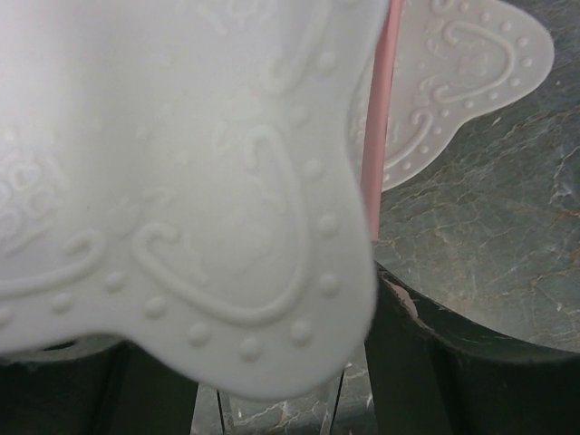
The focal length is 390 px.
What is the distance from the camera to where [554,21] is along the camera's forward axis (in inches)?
6.70

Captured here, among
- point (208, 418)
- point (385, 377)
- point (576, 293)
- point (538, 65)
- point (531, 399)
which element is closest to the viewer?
point (531, 399)

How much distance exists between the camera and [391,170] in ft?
0.546

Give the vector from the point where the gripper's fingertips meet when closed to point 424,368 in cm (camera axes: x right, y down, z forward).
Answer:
(2.9, 1.1, -7.2)

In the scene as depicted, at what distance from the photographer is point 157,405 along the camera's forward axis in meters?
0.085

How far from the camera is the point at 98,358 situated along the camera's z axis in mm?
63

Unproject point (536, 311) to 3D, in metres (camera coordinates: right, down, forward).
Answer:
(0.114, 0.043, 0.180)

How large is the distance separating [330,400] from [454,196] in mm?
118

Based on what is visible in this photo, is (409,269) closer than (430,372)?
No

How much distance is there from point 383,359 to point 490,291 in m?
0.101

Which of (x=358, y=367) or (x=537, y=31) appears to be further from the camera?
(x=358, y=367)

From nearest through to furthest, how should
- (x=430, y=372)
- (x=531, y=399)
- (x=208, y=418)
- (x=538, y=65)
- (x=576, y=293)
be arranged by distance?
1. (x=531, y=399)
2. (x=430, y=372)
3. (x=538, y=65)
4. (x=576, y=293)
5. (x=208, y=418)

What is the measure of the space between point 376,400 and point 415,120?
0.359 ft

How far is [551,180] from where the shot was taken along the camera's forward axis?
175 mm

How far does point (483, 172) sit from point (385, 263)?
0.061m

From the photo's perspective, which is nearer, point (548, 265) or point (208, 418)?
point (548, 265)

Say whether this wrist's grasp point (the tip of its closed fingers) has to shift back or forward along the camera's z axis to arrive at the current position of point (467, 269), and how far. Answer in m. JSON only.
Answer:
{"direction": "forward", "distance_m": 0.034}

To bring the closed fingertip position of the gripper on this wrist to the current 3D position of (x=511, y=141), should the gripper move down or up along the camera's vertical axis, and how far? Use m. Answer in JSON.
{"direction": "up", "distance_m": 0.053}

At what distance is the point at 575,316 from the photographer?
177 mm

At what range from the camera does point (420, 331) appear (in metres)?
0.082

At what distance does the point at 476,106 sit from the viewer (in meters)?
0.158

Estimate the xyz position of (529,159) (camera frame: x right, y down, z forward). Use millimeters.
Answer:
(108, -26, 176)

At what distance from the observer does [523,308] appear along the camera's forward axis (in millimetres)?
181

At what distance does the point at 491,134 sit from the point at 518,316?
0.085m

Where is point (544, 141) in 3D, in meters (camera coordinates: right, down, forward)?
(0.114, -0.034, 0.174)

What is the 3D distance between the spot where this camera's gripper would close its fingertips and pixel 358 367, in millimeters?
81
